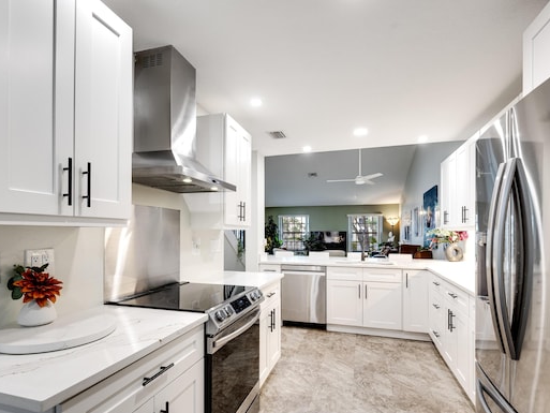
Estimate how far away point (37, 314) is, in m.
1.19
